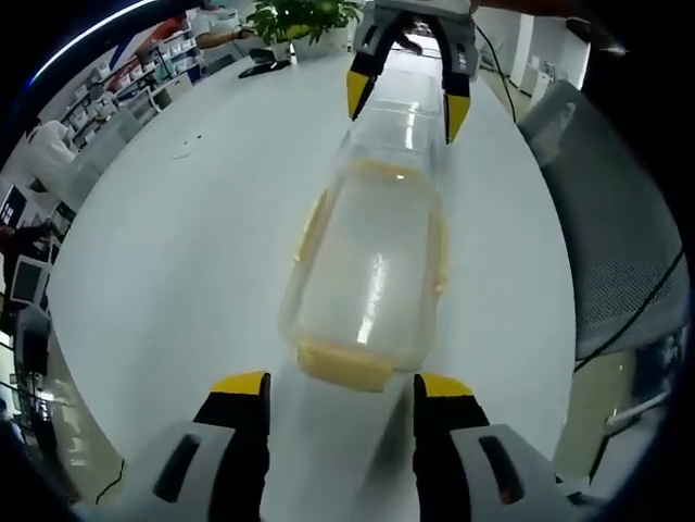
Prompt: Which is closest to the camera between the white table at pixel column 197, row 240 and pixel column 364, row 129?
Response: The white table at pixel column 197, row 240 is the nearer one.

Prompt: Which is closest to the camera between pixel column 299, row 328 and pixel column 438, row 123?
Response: Pixel column 299, row 328 is the nearer one.

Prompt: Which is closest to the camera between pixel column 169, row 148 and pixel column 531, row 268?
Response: Pixel column 531, row 268 is the nearer one.

